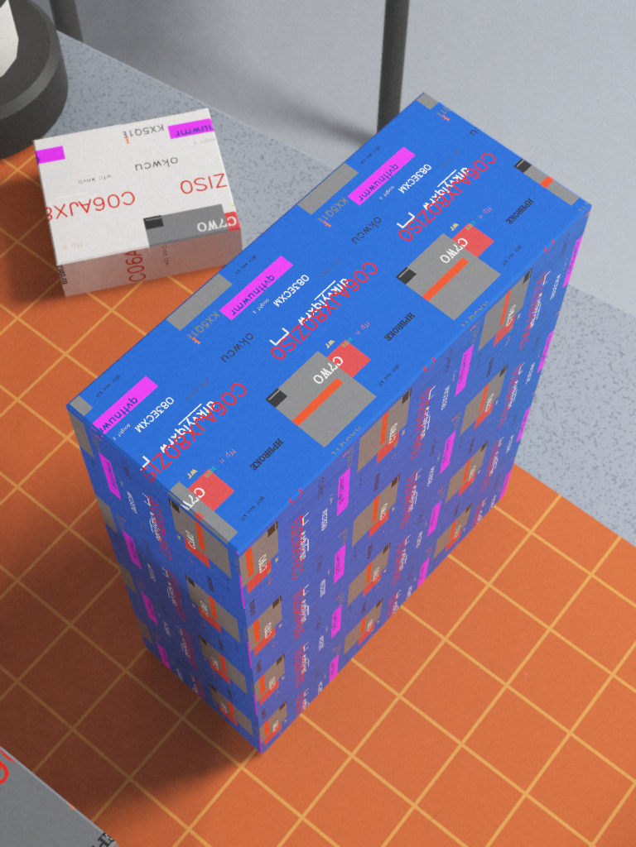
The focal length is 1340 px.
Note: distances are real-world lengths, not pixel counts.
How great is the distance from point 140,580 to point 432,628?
0.148 meters

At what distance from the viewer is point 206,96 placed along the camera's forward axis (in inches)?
71.66

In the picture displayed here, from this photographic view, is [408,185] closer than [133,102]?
Yes

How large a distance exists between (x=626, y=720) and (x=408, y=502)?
6.14 inches

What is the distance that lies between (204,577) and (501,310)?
0.392ft

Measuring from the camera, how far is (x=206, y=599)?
416 mm

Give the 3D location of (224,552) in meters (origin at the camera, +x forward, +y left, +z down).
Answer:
(0.362, 0.025, 0.035)

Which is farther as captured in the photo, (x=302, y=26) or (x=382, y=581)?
(x=302, y=26)

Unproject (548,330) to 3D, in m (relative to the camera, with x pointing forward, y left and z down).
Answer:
(0.465, -0.080, -0.032)

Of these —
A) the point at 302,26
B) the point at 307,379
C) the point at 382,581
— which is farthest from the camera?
the point at 302,26

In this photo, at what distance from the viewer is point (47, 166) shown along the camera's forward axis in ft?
2.107

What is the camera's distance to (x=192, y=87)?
5.996 feet

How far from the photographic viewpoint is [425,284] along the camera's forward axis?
0.393 meters

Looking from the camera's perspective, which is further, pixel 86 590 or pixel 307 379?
pixel 86 590

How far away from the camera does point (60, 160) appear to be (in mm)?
644

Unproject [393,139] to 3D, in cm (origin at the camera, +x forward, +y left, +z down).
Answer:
(41.8, -2.4, -8.9)

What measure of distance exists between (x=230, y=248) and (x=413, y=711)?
23.5 cm

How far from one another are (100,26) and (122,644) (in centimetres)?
148.9

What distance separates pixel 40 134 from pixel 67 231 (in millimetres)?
82

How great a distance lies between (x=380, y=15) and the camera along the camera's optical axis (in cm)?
189.2

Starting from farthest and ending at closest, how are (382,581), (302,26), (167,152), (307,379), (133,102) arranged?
(302,26), (133,102), (167,152), (382,581), (307,379)

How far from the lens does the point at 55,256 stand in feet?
2.028

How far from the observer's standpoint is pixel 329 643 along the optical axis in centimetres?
50.5
